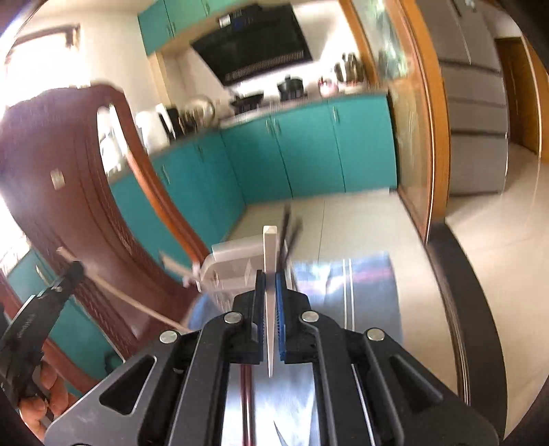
So how far away from us is the blue cloth seen at <360, 292> in this picture in inches?
=> ~14.2 in
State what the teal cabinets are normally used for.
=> They are normally used for storing kitchen items such as dishes, cookware and food.
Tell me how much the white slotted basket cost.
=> Can't tell from the photo.
Guess how far pixel <233, 118> is from the lens. Give it in inches.
=> ~58.7 in
how far away is the white slotted basket seen at <230, 266> from the blue cloth seen at <360, 292>
Give it in inches.
=> ~9.7 in
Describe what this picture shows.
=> A black gripper holds a pale stick upright over a blue cloth with a white slotted basket on it, with another pale stick at the left and a kitchen with teal cabinets behind.
